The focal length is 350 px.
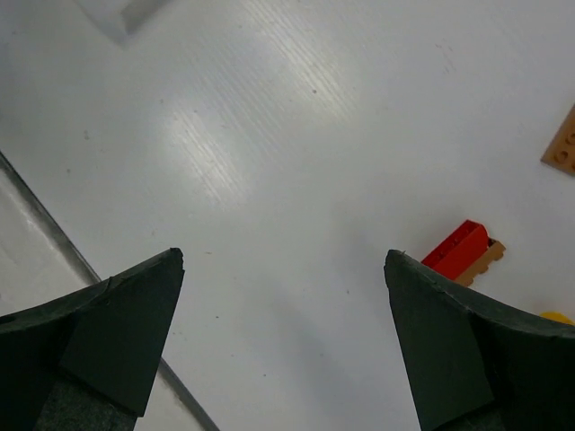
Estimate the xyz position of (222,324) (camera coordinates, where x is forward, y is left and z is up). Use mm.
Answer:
(347, 71, -109)

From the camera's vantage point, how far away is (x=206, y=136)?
12.87 inches

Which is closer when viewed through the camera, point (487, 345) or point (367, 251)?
point (487, 345)

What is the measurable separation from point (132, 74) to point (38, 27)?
0.340 feet

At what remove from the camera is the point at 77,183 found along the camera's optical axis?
34.6cm

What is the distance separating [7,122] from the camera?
0.35 meters

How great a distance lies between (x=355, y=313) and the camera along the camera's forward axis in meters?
0.33

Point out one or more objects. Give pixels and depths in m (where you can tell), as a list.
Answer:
- tray (121, 13): 0.322 m
- red brick (458, 249): 0.283 m
- orange brick (563, 145)

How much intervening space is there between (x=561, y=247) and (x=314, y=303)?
0.22 metres

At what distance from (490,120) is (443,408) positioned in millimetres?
277

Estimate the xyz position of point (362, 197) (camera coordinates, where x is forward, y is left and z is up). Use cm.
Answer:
(31.8, -6.1, 1.5)

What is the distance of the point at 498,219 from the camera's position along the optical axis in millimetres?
307

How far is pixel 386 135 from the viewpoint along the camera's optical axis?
30.9 cm

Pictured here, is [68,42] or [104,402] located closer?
[104,402]

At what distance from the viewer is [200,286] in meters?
0.34

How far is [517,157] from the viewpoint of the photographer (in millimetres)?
300

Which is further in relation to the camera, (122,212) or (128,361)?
(122,212)

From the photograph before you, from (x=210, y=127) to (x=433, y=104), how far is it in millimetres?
199
